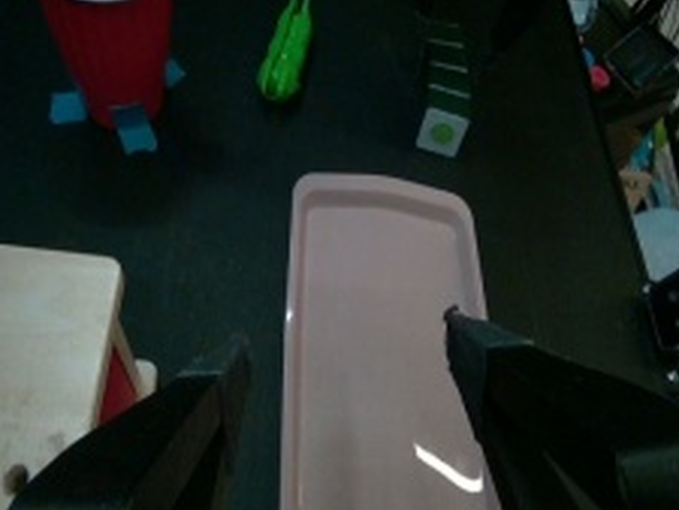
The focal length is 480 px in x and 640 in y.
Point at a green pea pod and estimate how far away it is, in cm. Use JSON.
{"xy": [279, 73], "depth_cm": 39.3}
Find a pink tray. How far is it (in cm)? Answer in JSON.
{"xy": [384, 475], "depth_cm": 30.9}
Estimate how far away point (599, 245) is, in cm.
42.3
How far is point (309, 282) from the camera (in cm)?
35.3
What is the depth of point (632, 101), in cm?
81.0
